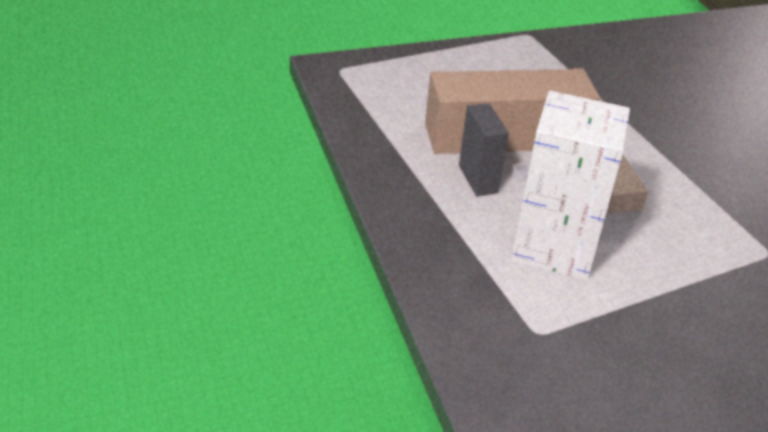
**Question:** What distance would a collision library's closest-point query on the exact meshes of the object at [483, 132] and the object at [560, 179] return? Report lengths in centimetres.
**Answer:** about 4 cm

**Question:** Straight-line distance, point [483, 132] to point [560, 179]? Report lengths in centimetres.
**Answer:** about 13 cm

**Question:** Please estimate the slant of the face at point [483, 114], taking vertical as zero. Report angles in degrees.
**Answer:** about 89 degrees

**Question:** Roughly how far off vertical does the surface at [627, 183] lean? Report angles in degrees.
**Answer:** about 90 degrees

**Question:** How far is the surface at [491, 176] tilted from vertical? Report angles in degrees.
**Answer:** about 0 degrees

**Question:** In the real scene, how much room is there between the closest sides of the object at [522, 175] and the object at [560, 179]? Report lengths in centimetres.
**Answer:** about 6 cm

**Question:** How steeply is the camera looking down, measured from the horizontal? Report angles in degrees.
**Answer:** about 41 degrees

